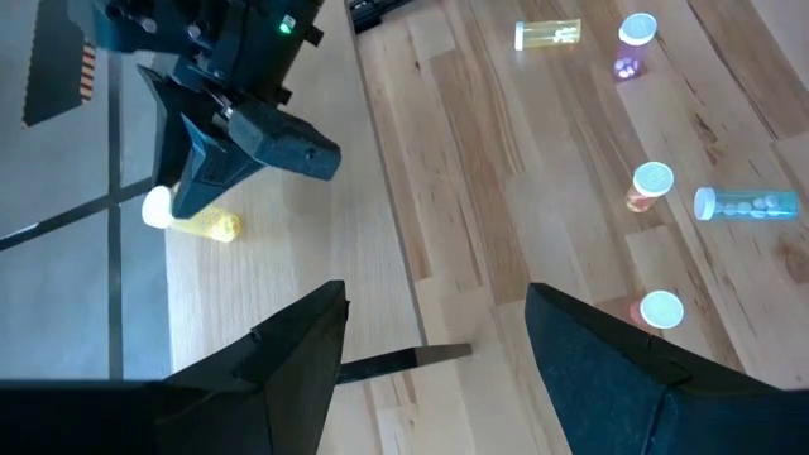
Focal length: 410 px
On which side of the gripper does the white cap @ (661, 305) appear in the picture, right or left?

Right

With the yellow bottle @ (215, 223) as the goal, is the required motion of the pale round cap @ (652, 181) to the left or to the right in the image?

Left

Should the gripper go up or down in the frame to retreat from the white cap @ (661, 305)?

Up

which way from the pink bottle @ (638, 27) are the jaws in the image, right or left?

Left

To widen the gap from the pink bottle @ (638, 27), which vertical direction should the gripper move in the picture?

Down

